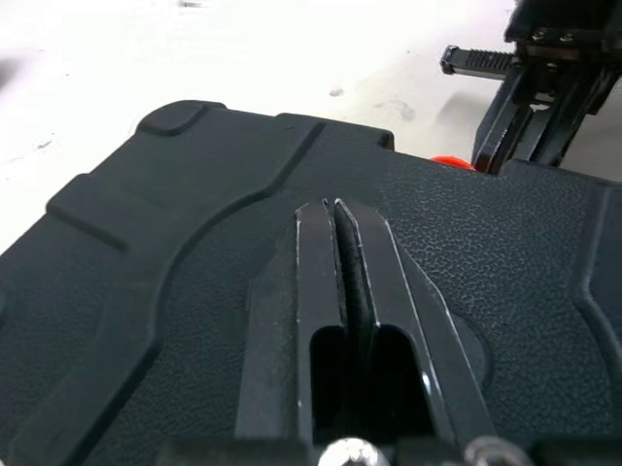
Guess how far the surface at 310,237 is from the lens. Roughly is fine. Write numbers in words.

three inches

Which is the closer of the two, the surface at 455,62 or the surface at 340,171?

the surface at 340,171

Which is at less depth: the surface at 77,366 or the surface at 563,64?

the surface at 77,366

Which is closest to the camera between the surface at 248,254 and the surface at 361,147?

the surface at 248,254

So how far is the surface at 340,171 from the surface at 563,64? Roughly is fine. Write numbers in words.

five inches

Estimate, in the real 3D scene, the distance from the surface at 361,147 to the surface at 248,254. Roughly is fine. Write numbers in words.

two inches

